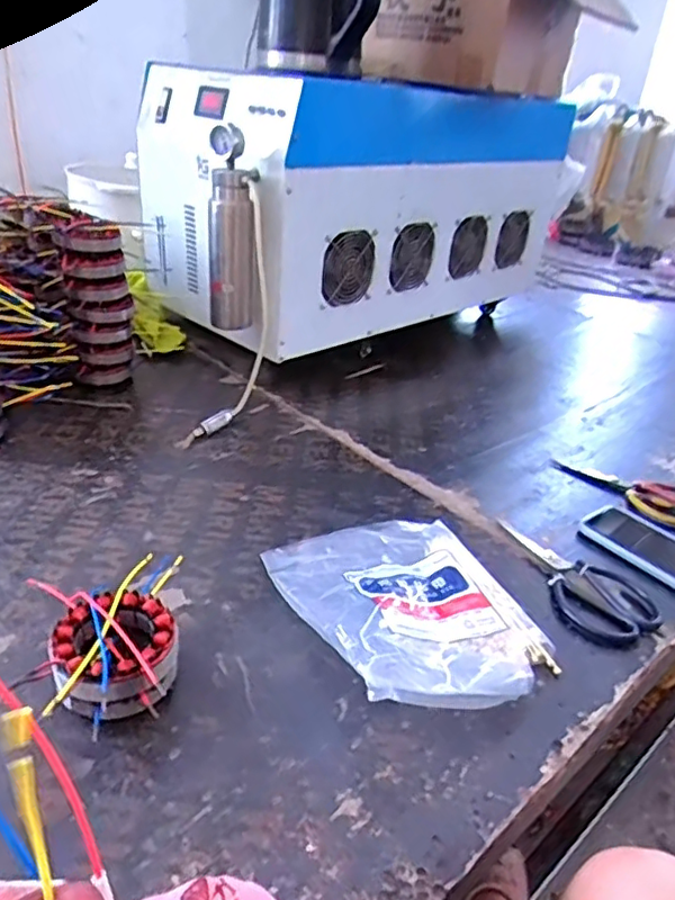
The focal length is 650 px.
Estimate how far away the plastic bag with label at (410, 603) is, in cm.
59.4
